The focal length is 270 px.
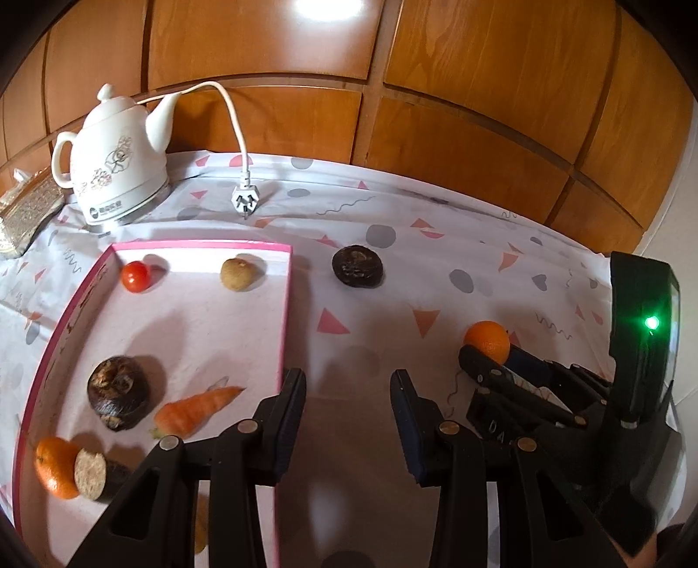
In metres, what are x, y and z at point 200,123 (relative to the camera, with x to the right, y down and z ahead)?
(-0.231, -0.287, 0.305)

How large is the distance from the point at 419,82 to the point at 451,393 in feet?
1.252

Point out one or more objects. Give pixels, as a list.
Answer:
- pink tray [280, 313]

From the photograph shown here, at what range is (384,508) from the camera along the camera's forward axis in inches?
4.66

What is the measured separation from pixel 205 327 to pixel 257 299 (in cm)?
4.5

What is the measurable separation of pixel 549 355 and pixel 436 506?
0.675 feet

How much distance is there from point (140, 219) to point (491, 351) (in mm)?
408

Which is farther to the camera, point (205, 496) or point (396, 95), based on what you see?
point (396, 95)

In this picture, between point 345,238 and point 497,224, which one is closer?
point 345,238

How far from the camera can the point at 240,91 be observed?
276 mm

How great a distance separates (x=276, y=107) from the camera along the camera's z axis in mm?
301

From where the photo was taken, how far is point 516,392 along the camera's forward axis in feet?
0.382

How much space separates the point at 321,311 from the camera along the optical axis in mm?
206

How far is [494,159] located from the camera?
0.336 m

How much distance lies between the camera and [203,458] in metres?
0.064

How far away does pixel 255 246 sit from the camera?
20.1cm

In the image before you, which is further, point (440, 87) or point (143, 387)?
point (440, 87)

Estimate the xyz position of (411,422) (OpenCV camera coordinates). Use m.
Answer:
(0.022, 0.040, 0.083)
